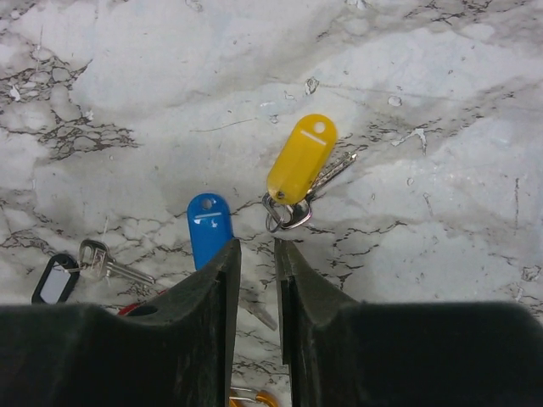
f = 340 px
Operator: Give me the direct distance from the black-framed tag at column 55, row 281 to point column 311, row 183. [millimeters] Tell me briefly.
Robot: Roughly 171 millimeters.
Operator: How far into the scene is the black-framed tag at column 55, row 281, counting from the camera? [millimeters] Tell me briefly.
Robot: Approximately 207 millimeters.
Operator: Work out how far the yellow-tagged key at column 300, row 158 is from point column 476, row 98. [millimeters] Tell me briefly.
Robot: approx 86 millimeters
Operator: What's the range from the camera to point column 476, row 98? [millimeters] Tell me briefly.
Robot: Estimated at 153 millimeters.
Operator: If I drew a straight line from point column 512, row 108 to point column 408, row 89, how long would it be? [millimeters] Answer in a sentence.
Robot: The distance is about 47 millimeters.
